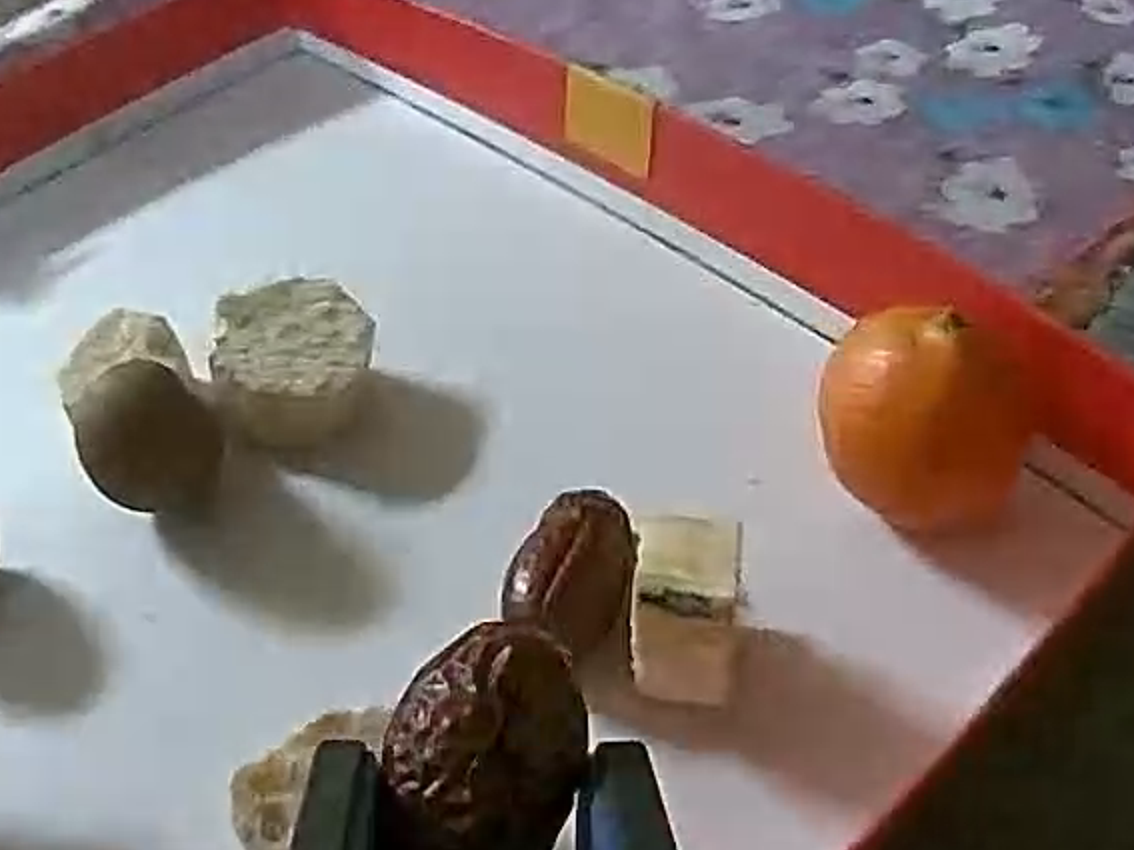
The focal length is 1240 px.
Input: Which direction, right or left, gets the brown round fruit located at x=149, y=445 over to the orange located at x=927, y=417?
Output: right
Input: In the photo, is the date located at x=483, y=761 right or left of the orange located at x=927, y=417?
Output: left
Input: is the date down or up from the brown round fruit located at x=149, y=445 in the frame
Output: down
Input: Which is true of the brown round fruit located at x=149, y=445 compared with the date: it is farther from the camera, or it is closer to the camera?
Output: farther
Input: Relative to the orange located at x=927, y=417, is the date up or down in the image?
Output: down
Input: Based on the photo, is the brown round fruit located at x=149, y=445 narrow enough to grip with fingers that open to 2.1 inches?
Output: Yes
